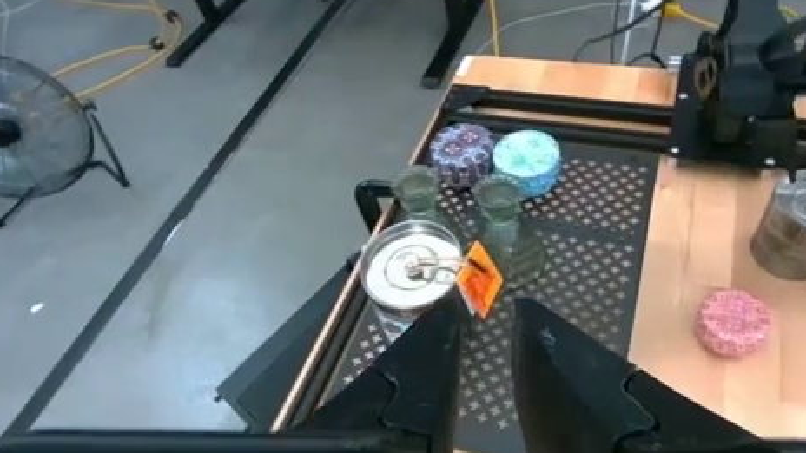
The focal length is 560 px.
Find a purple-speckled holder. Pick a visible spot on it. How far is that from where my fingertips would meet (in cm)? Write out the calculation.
Where the fingertips would meet: pixel (482, 322), depth ≈ 11.0 cm
Purple-speckled holder: pixel (462, 146), depth ≈ 54.5 cm
Ahead = object depth − fingertip depth = 54.5 − 11.0 = 43.5 cm
Right of the fingertips ≈ 2.1 cm
Down from the fingertips ≈ -9.4 cm
Straight-line distance = √(ahead² + right² + down²) = √(43.5² + 2.1² + (-9.4)²) = 44.6 cm
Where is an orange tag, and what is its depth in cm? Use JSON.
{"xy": [478, 278], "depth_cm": 40.8}
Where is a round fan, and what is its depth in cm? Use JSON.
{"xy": [2, 125], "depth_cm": 197.9}
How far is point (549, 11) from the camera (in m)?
2.542
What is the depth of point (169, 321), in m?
1.725
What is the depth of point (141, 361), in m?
1.647
